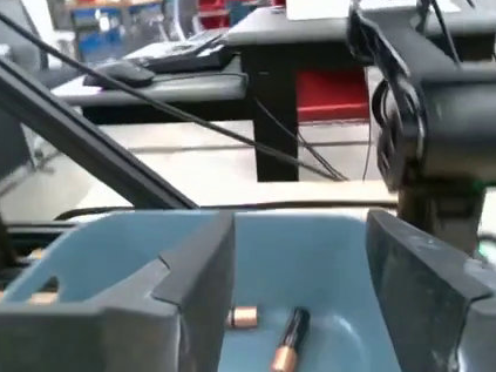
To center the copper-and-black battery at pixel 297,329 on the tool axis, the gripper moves 1.2 centimeters to the right and 13.2 centimeters down.
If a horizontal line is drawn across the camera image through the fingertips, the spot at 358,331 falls below it.
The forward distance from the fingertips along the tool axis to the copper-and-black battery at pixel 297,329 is 9.7 centimeters.
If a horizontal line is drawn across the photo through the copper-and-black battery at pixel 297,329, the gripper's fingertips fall above it.
